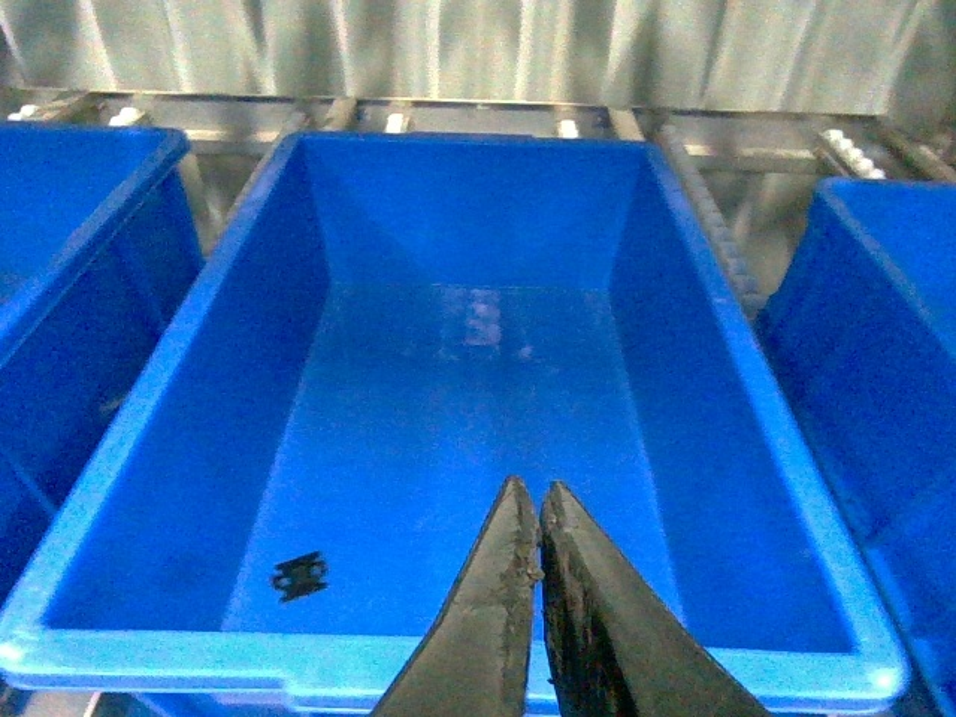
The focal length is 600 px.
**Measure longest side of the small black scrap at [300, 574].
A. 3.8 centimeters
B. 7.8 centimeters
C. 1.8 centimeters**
A

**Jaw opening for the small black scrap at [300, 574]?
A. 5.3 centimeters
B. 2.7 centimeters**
B

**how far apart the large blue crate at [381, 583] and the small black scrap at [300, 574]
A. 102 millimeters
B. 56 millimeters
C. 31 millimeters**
B

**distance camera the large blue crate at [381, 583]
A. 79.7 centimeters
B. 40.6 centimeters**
B

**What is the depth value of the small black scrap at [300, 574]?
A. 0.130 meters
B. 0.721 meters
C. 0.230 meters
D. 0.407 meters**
D

